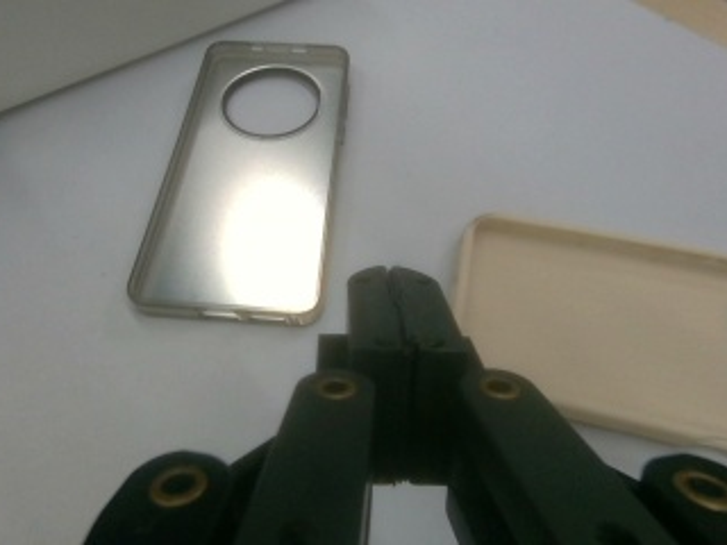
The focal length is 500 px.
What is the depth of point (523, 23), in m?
0.29
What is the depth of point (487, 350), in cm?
18.9
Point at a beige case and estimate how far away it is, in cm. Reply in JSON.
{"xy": [644, 341], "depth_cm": 18.8}
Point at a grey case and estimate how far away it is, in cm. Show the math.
Pixel: (239, 205)
Edges: (167, 170), (332, 191)
Apparent size = √((332 - 167)² + (191 - 170)²) = 166 px
Actual size ≈ 8.0 cm
Distance from the camera = focal length × actual size / apparent size = 500 × 8.0 / 166 = 24.1 cm
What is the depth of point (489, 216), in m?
0.21
